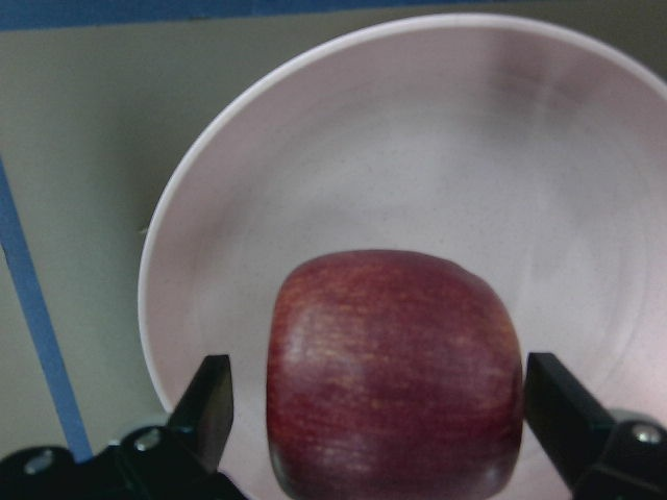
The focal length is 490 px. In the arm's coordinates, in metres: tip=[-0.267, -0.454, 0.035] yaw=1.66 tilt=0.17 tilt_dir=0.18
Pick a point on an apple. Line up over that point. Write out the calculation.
Apple: at (393, 374)
Where the gripper would land: (377, 366)
Error right in the image ≈ 0.001 m
Error up in the image ≈ 0.026 m
Image right, in the arm's axes = (cos(yaw), sin(yaw)) = (cos(1.66), sin(1.66)) = (-0.089, 0.996)
Image up, in the arm's axes = (-sin(yaw), cos(yaw)) = (-0.996, -0.089)
Move = error right × image right + error up × image up = 0.001 × (-0.089, 0.996) + 0.026 × (-0.996, -0.089) = (-0.026, -0.001) m
Goal = tip + move = (-0.267, -0.454) + (-0.026, -0.001) = (-0.293, -0.455) m
Length of the move = √((-0.026)² + (-0.001)²) = 0.026 m
Lined up before moving (within 0.02 m)? 0.026 ≥ 0.02, so no
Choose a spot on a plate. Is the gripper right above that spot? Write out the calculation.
Plate: at (417, 135)
Where the gripper would land: (377, 366)
Error right in the image ≈ 0.014 m
Error up in the image ≈ 0.070 m
Image right, in the arm's axes = (cos(yaw), sin(yaw)) = (cos(1.66), sin(1.66)) = (-0.089, 0.996)
Image up, in the arm's axes = (-sin(yaw), cos(yaw)) = (-0.996, -0.089)
Move = error right × image right + error up × image up = 0.014 × (-0.089, 0.996) + 0.070 × (-0.996, -0.089) = (-0.071, 0.008) m
Goal = tip + move = (-0.267, -0.454) + (-0.071, 0.008) = (-0.338, -0.446) m
Length of the move = √((-0.071)² + 0.008²) = 0.071 m
Lined up (within 0.02 m)? 0.071 ≥ 0.02, so no
